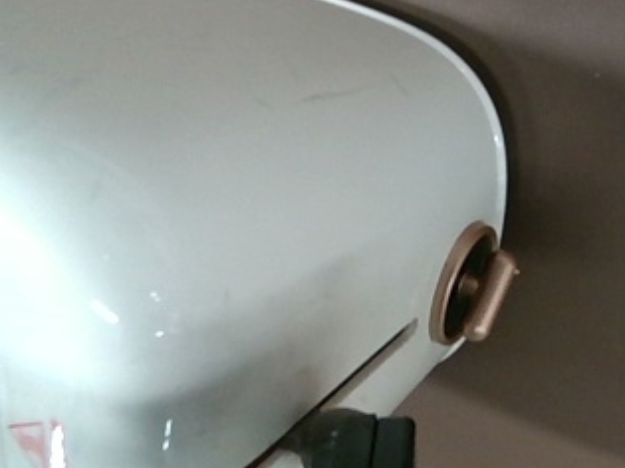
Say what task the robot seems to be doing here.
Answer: The gripper seems to be reaching toward a pale, glossy appliance, perhaps to operate one of its controls.
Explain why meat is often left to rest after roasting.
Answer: Resting lets the juices settle back through the meat, so less runs out when it is carved.
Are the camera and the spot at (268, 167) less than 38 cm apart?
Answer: yes
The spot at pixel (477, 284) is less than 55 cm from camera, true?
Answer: yes
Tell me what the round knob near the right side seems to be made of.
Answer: It seems to be made of metal or plastic with a copper-coloured finish.
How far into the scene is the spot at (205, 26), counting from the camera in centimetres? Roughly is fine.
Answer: roughly 21 cm
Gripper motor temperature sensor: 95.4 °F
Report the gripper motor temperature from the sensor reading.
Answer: 95.4 °F
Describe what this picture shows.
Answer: A close, tilted view shows a shiny, pale, rounded appliance-like object with a dark slot and a copper-coloured knob, against a brownish surface, with a dark gripper-like part at the bottom edge.
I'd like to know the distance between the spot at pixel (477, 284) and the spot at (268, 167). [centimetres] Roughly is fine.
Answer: roughly 9 cm
